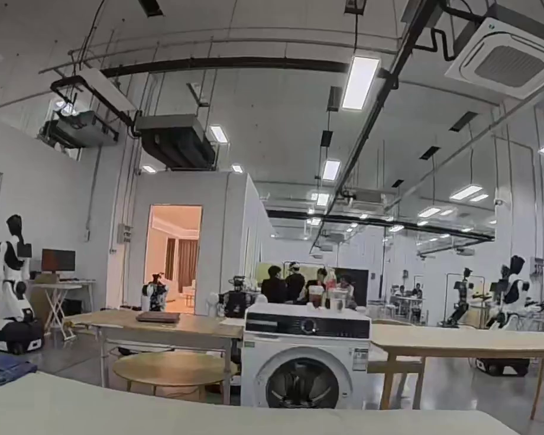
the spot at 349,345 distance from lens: 1.39 m
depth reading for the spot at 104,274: 5.68 m
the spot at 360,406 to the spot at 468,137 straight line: 8.61 m
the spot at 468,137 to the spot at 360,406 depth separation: 6.51 m
